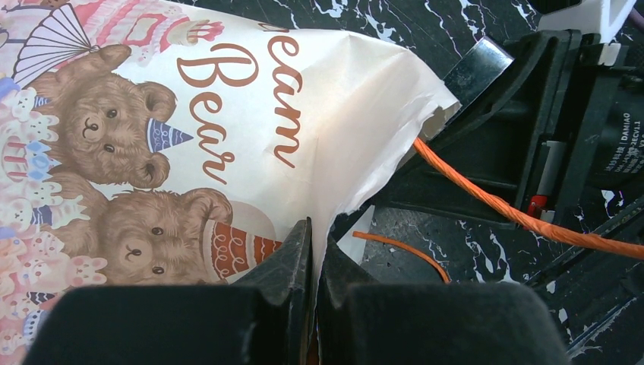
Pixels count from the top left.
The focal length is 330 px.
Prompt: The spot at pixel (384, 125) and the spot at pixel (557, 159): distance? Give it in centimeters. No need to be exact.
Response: Best guess: 11 centimeters.

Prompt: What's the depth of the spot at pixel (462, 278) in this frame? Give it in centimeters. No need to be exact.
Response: Somewhere near 30 centimeters.

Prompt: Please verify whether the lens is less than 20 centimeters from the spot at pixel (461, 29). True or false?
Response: false

